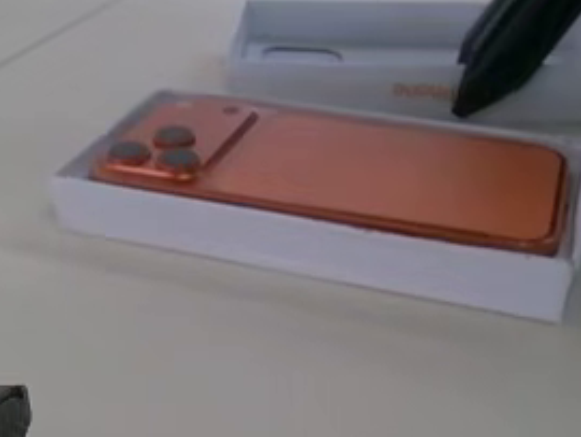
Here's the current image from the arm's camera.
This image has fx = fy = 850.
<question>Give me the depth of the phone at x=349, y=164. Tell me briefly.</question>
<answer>From the lens, the phone at x=349, y=164 is about 29.9 centimetres away.</answer>
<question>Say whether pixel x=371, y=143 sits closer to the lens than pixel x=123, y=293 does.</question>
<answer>nope</answer>
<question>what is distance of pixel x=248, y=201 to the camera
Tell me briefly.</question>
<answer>Pixel x=248, y=201 lies at roughly 27.7 centimetres from the camera.</answer>
